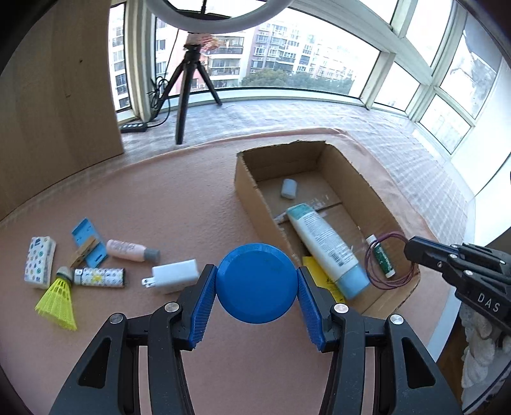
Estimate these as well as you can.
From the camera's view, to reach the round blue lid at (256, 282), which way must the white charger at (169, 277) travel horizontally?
right
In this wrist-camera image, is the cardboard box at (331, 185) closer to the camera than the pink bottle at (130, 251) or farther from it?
farther
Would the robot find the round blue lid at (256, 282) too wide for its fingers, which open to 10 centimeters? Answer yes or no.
no
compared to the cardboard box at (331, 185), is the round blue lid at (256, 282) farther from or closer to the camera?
closer
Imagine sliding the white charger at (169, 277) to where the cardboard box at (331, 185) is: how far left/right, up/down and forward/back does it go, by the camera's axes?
right by 21.3 centimeters, up by 11.4 centimeters, forward by 14.8 centimeters
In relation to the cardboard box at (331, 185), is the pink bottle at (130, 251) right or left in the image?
left
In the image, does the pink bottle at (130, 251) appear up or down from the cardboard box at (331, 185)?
down
